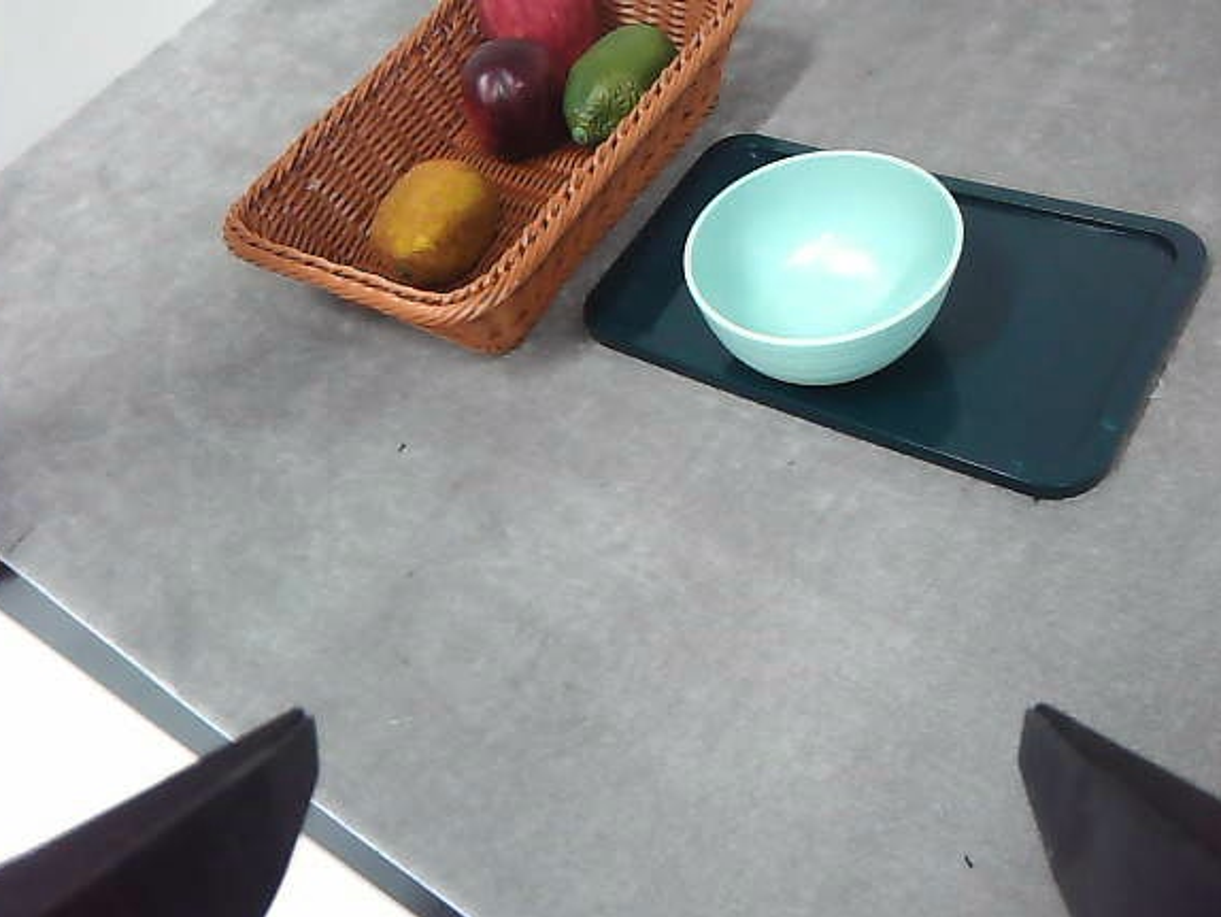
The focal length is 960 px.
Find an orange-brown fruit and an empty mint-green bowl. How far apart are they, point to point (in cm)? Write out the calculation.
Orange-brown fruit: pixel (435, 222), depth ≈ 49.1 cm
Empty mint-green bowl: pixel (822, 262), depth ≈ 47.1 cm
Offset in the image plane ≈ 19.6 cm
Depth offset = 49.1 − 47.1 = 2.0 cm
Total distance = √(offset in the image plane² + depth offset²) = √(19.6² + 2.0²) = 19.7 cm
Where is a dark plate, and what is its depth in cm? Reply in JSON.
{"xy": [1077, 362], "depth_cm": 42.2}
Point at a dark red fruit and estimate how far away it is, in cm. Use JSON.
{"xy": [509, 94], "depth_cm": 53.0}
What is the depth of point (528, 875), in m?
0.35
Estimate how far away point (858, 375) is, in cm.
42.3
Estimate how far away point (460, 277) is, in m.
0.52
